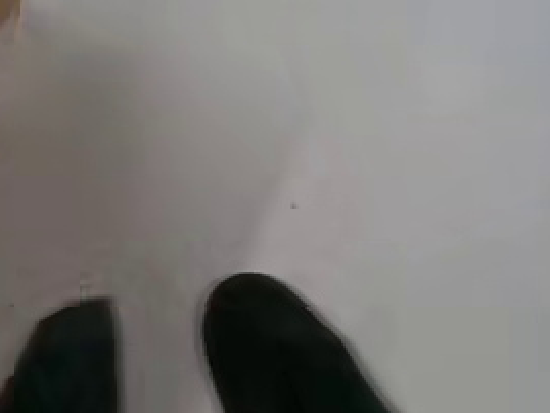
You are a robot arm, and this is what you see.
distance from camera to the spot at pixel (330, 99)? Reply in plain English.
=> The depth is 8.5 inches.
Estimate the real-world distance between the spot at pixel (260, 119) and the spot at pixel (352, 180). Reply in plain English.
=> ~1.0 inches
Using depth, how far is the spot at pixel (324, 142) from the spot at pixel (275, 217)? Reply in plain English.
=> Close to 1.2 inches.
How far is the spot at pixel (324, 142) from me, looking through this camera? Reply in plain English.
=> That's 8.0 inches.
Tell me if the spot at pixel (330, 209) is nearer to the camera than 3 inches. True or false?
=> false
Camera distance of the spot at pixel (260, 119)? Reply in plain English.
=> It's 8.0 inches away.
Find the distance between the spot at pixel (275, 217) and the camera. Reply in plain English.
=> 7.2 inches.
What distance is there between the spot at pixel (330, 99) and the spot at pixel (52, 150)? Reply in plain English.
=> That's roughly 3.0 inches.
